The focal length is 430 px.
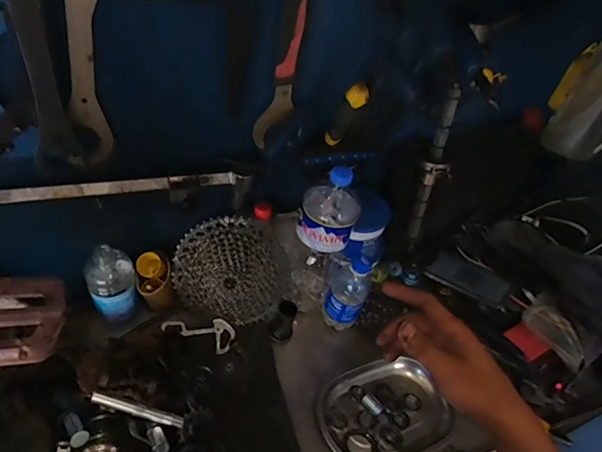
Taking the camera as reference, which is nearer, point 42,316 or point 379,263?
point 42,316

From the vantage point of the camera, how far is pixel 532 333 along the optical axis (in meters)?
0.734

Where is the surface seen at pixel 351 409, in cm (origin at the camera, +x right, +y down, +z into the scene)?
(7.7, 28.7, 67.8)

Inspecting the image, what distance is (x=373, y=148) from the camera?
0.690 metres

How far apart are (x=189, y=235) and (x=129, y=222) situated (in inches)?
3.83

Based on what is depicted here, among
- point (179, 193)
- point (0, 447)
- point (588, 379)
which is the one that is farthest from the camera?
point (588, 379)

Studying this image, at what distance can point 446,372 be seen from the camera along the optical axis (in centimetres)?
40.9

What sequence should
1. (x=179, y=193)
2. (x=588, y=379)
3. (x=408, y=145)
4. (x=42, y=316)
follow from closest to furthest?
(x=42, y=316) → (x=179, y=193) → (x=408, y=145) → (x=588, y=379)

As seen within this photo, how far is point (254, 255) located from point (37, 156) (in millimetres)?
345

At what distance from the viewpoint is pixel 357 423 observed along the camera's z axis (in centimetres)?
65.9

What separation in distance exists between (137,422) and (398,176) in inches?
21.77

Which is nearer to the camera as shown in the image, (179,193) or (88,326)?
(179,193)

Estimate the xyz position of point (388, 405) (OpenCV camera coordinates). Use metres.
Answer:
(0.136, 0.282, 0.687)

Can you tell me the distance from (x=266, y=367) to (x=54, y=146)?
0.459 meters

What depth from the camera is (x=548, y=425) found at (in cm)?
67.2

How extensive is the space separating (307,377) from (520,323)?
361 mm

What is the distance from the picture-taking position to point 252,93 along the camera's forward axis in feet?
1.875

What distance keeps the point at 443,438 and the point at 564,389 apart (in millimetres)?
268

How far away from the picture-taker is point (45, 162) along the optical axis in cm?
51.7

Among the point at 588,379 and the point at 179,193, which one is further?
the point at 588,379

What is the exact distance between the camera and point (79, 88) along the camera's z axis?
489 millimetres

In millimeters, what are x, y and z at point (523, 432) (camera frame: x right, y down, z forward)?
(197, 185, 401)

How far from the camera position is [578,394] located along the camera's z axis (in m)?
0.766
